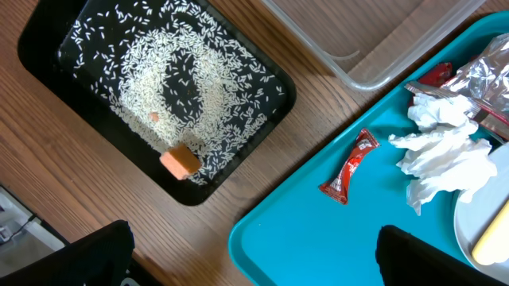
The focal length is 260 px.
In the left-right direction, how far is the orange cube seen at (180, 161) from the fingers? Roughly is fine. 3 in left.
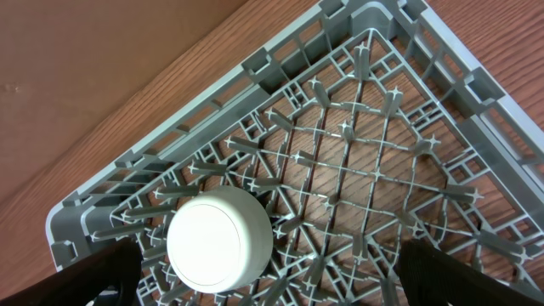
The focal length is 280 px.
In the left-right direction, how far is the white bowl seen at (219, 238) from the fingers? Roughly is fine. 2 in left.
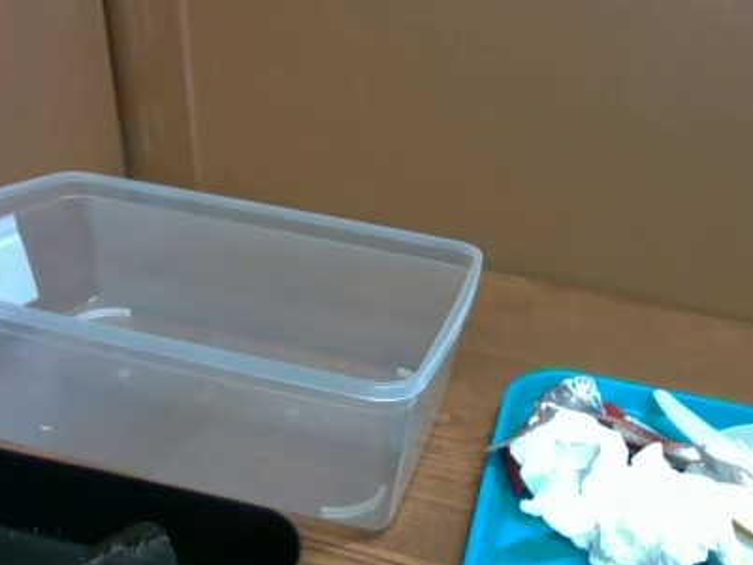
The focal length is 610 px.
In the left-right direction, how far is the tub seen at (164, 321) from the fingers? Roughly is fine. 9 in left.
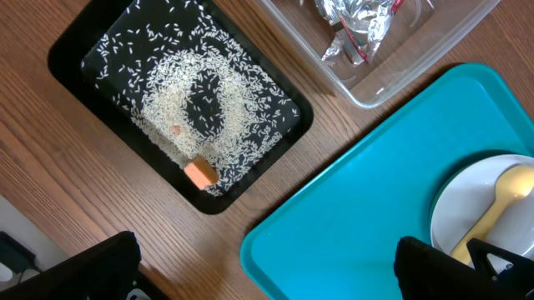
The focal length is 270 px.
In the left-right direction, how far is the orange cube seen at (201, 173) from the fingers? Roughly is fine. 3 in left.
